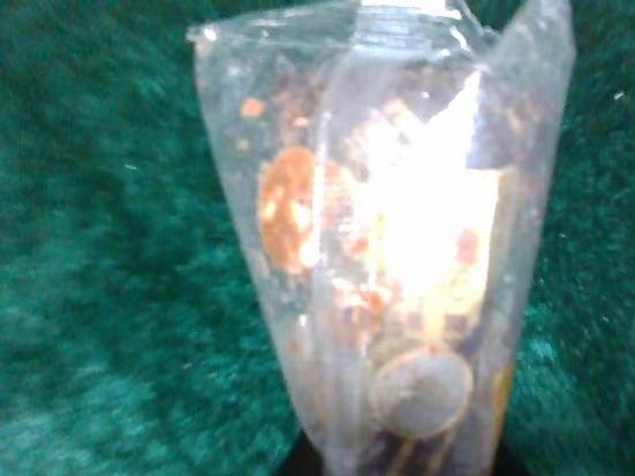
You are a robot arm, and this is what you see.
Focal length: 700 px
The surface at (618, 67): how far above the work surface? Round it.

0 cm

